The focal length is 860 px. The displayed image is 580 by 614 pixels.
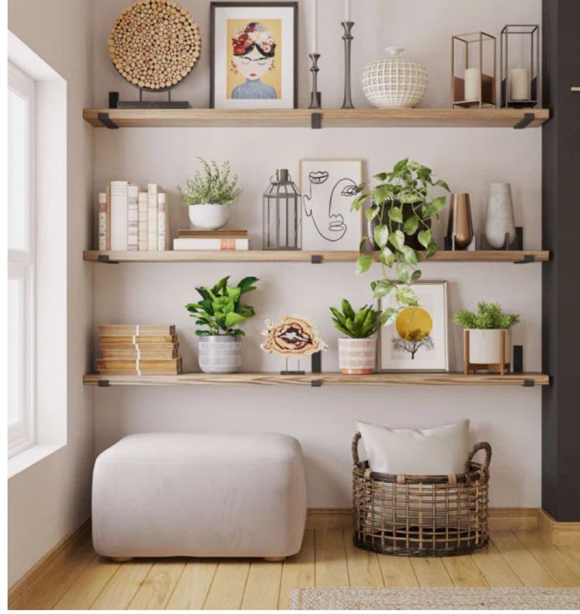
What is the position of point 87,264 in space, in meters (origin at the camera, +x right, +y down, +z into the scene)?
(-0.89, -0.19, 3.81)

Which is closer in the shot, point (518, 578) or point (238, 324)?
point (518, 578)

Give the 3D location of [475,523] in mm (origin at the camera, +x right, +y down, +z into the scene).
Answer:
(754, 879, 3512)

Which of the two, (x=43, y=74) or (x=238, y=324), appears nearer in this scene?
(x=43, y=74)

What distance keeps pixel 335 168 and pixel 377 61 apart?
0.50m

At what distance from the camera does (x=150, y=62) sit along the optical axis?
3.79 meters

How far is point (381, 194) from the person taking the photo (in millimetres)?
3564

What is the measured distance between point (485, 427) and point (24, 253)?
6.95 feet

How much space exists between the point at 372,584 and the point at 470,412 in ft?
3.56

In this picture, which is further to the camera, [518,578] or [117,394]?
[117,394]

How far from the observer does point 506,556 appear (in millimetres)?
3439

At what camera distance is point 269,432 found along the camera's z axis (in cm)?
384

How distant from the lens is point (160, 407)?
3916 mm

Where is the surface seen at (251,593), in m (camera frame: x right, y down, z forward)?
(-0.13, 1.00, 3.01)

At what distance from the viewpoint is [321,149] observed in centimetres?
388

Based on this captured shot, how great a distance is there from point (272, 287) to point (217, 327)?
329 mm

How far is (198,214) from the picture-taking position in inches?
146

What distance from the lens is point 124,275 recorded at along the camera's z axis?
391 centimetres

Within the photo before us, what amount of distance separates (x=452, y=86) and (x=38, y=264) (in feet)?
6.24

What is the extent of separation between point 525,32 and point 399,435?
1870 mm

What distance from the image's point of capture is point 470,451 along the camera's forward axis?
144 inches
